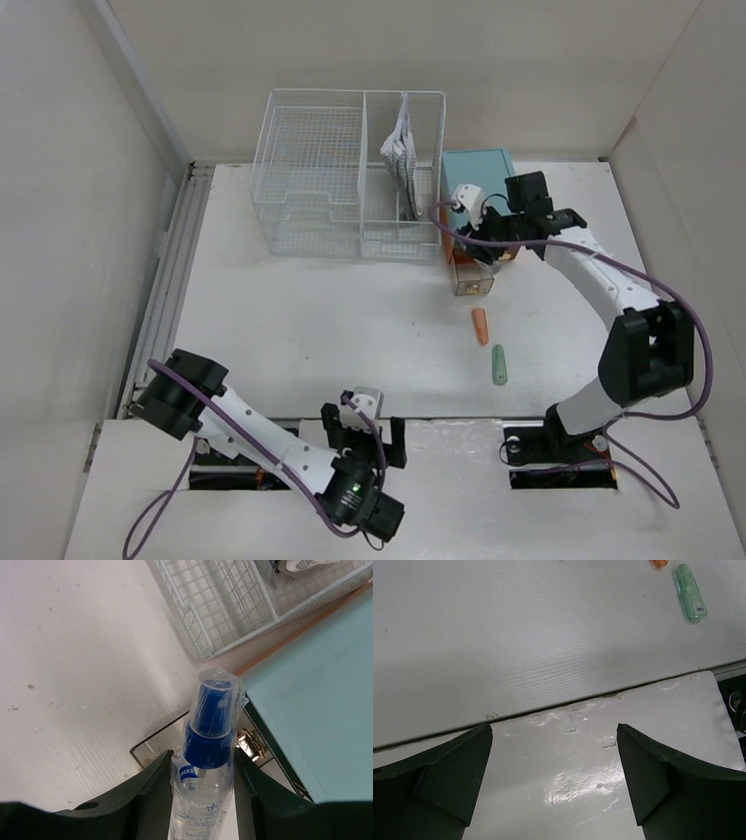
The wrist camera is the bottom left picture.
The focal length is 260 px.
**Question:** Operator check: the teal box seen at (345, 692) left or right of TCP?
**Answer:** right

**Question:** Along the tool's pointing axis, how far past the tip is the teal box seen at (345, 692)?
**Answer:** 0.03m

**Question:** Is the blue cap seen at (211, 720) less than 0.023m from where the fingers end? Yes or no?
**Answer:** no

